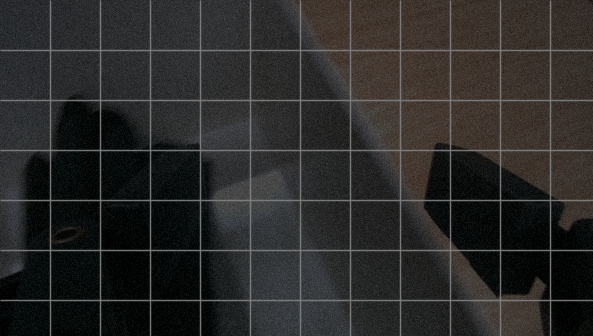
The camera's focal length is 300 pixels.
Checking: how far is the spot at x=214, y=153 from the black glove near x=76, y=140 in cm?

roughly 10.0 cm

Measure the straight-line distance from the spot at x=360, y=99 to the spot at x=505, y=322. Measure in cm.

roughly 23.3 cm

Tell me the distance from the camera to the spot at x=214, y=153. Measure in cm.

roughly 26.5 cm

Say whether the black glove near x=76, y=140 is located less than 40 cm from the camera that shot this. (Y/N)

Y

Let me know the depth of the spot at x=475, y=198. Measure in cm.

roughly 8.4 cm

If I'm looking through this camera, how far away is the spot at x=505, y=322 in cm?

roughly 24.1 cm

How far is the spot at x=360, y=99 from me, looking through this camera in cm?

roughly 32.0 cm

